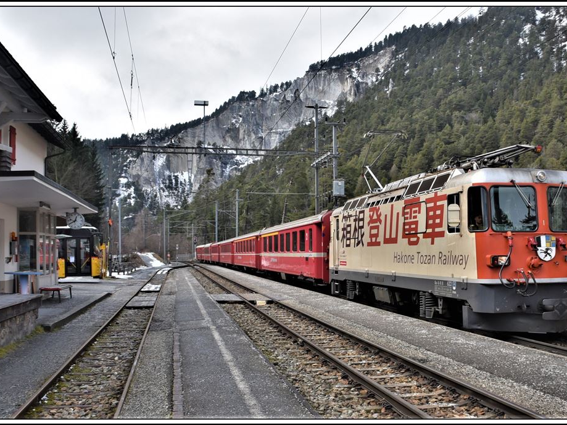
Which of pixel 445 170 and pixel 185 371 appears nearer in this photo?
pixel 185 371

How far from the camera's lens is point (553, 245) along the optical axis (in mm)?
8902

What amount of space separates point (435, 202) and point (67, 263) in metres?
27.9

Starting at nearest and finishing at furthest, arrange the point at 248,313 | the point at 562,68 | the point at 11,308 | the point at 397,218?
the point at 11,308 < the point at 397,218 < the point at 248,313 < the point at 562,68

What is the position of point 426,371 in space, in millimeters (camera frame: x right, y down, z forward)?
(1820, 2014, 6625)

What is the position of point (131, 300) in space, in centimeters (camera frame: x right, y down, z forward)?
(-534, 309, 1859)

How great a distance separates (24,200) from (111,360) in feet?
28.6

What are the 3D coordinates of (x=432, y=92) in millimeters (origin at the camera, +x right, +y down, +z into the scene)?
(21449, -17336, 75154)

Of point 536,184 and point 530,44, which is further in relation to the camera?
point 530,44

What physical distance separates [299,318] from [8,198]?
8.80m

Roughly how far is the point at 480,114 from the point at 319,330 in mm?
54954

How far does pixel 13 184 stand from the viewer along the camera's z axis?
39.1 feet

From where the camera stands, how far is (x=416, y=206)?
35.8 feet

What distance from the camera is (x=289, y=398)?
5.94m

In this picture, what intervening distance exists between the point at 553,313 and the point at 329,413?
5059mm

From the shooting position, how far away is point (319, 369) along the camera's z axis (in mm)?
7304

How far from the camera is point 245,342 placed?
9445 mm

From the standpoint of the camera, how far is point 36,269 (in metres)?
17.7

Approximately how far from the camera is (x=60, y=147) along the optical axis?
813 inches

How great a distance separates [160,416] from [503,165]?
7.65m

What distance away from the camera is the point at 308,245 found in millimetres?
20094

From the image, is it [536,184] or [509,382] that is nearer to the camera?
[509,382]

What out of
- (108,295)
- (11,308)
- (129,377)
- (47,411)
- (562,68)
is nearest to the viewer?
(47,411)
